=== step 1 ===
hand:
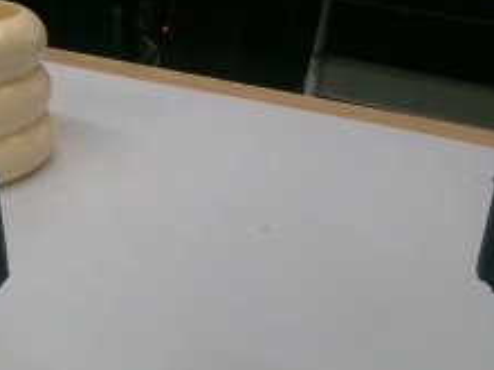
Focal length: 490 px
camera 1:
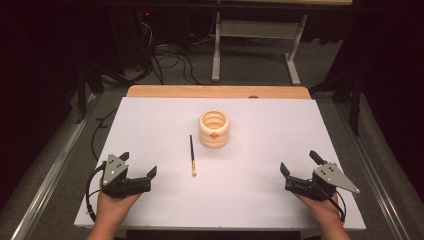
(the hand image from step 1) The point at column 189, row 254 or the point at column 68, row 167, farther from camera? The point at column 68, row 167.
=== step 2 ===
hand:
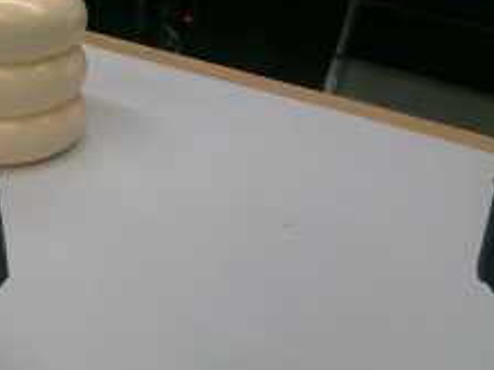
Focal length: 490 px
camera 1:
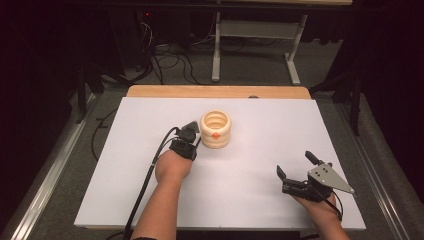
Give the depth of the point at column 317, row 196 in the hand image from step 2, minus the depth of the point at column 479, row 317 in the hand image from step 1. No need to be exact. 7cm.
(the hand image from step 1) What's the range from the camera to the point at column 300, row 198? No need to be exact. 31cm.
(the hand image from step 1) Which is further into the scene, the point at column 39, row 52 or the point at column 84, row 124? The point at column 84, row 124.
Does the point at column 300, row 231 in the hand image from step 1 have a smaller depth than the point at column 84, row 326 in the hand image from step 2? Nope.
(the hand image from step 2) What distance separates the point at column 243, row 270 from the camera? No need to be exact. 24cm.
